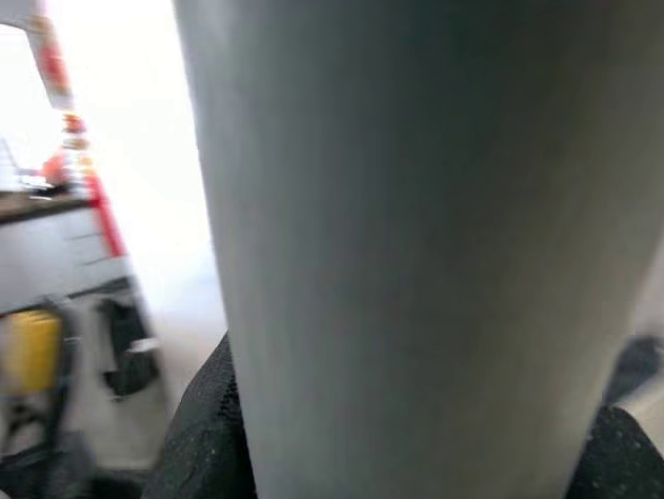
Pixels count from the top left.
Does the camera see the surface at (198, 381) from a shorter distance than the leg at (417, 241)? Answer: no
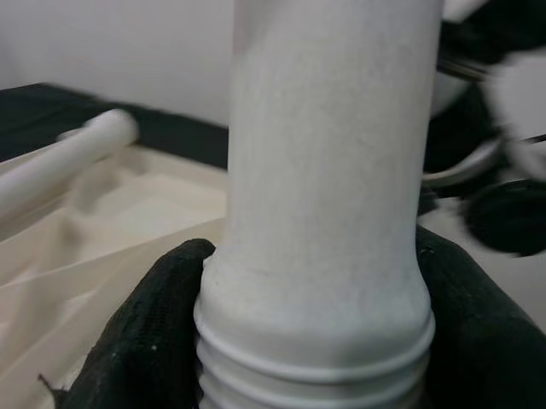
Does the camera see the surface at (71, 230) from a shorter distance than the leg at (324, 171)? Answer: no
